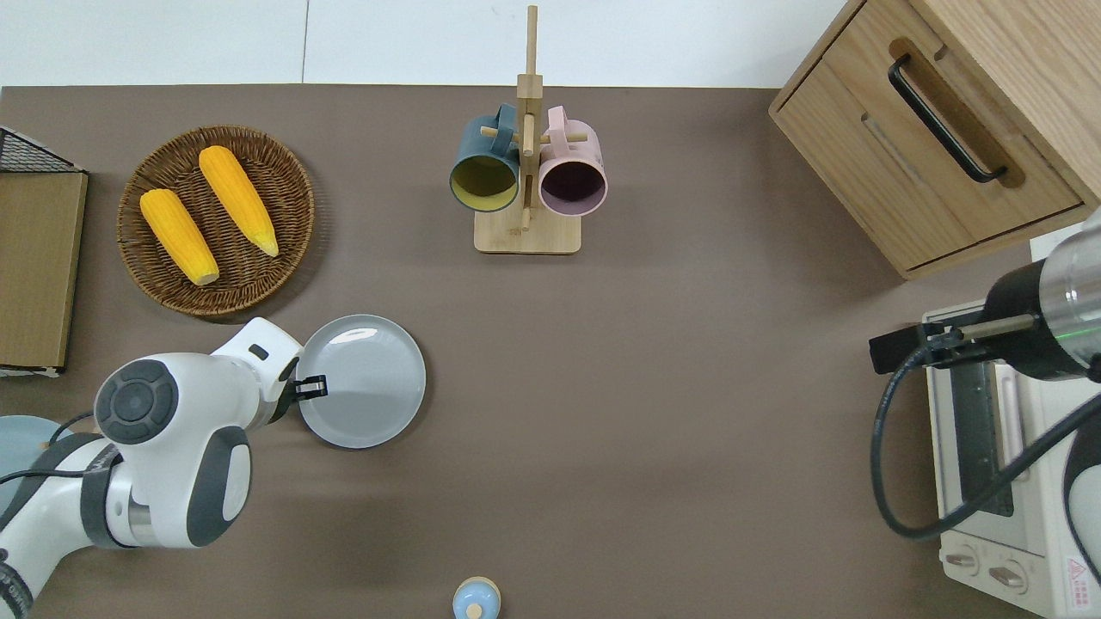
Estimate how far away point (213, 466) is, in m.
0.53
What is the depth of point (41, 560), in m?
0.49
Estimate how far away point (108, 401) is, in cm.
48.9
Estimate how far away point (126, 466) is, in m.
0.50
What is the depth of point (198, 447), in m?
0.52
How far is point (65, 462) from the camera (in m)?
0.52
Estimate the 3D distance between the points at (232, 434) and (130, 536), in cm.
11.1
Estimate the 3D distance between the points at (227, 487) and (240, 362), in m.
0.13
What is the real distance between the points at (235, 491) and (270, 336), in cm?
16.7
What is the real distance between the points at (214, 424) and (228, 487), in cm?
5.9
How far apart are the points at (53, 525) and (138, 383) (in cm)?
14.7
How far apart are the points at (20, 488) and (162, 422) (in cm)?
14.8
